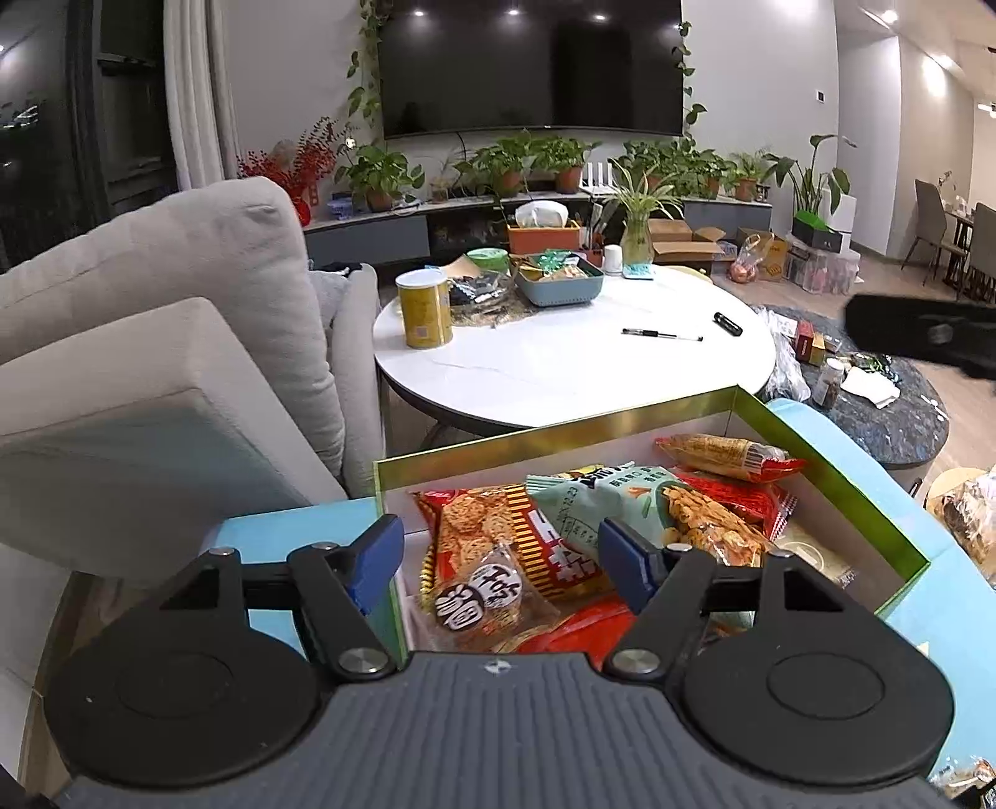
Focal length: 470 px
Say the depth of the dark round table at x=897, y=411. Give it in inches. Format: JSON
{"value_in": 26.9}
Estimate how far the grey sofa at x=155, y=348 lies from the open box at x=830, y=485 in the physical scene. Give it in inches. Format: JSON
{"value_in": 17.2}
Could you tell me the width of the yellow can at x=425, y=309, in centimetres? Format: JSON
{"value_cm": 8.1}
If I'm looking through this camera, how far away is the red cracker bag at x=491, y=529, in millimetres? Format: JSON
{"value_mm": 263}
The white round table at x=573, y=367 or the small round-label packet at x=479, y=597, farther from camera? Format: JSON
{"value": "white round table"}
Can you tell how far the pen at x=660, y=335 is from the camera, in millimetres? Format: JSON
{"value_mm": 767}
